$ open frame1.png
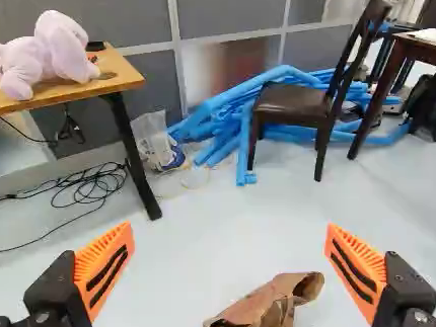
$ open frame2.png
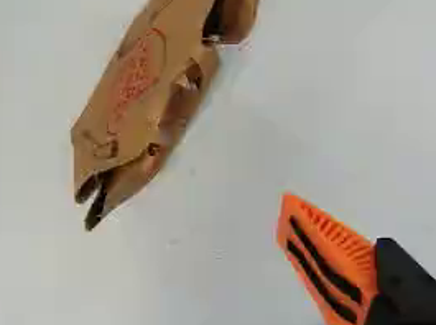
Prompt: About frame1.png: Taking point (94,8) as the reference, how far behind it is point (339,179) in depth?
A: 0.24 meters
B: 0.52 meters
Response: A: 0.24 meters

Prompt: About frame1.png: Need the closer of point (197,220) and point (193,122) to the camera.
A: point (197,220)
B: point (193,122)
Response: A: point (197,220)

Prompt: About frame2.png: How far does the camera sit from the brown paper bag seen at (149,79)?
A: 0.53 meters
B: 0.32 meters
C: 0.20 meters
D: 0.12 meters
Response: A: 0.53 meters

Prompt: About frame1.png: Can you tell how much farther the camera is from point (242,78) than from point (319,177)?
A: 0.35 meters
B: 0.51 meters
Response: A: 0.35 meters

